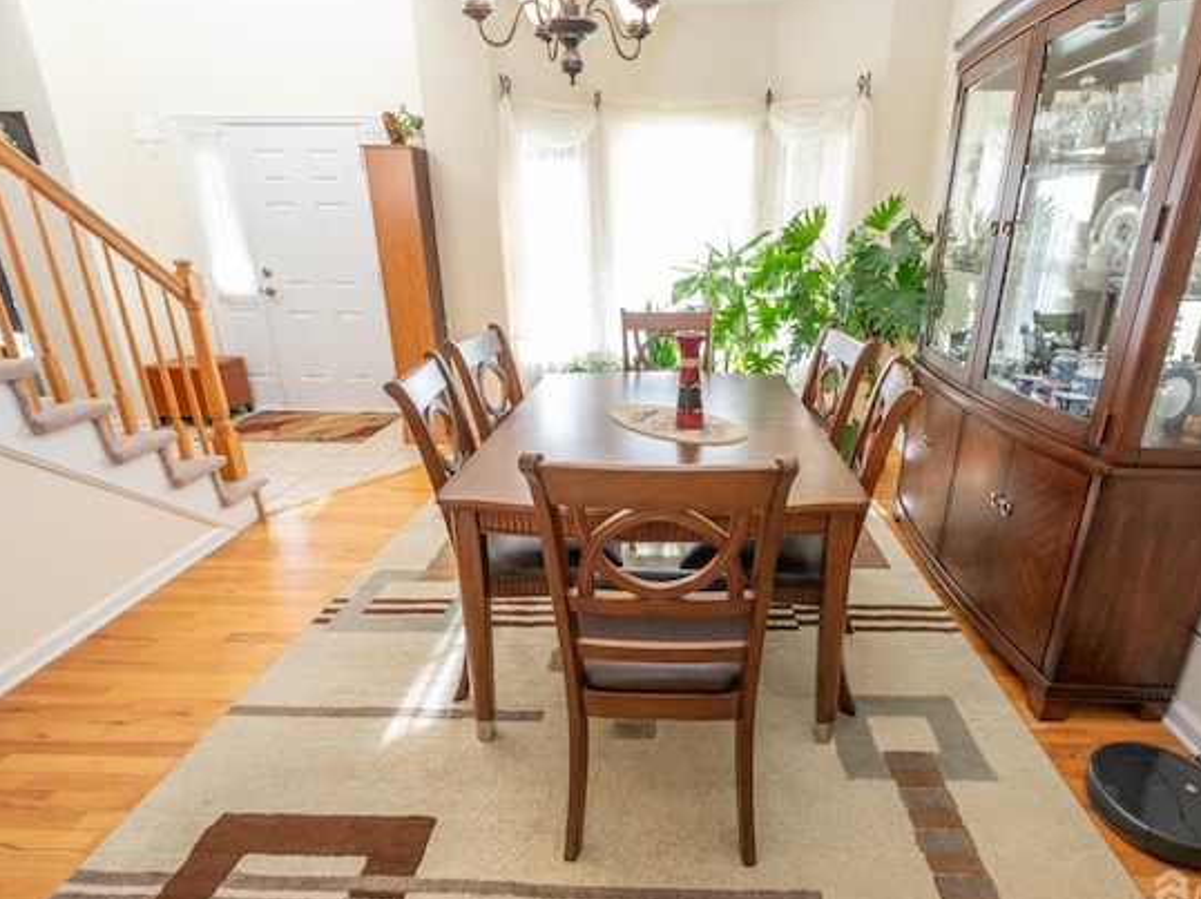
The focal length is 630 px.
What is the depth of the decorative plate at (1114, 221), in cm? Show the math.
Edges: (1128, 187), (1107, 253)
Real size ≈ 18.7 cm
Size in pixels = √((1128 - 1107)² + (253 - 187)²) = 69 px
Depth = focal length × real size / size in pixels = 630 × 18.7 / 69 = 170.7 cm
